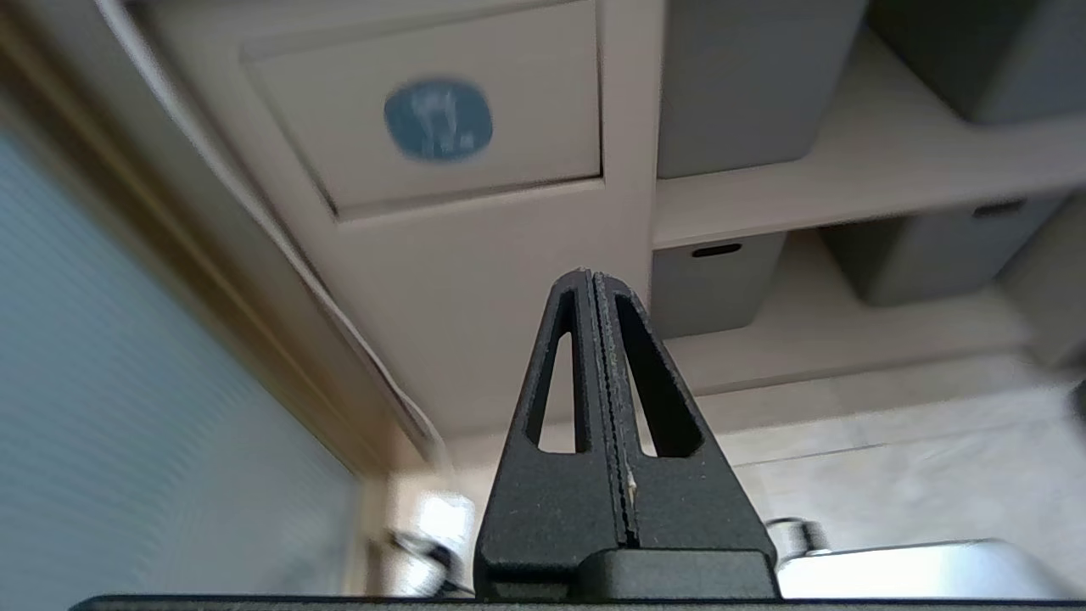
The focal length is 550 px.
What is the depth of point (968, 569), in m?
0.606
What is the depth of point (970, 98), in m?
0.738
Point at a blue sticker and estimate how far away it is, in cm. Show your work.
Pixel: (439, 124)
Opposite edges: (388, 128), (489, 113)
Size in the image = √((489 − 388)² + (128 − 113)²) = 102 px
Actual size ≈ 9.7 cm
Distance = focal length × actual size ÷ size in the image = 550 × 9.7 ÷ 102 = 52.3 cm
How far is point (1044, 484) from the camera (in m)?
0.878
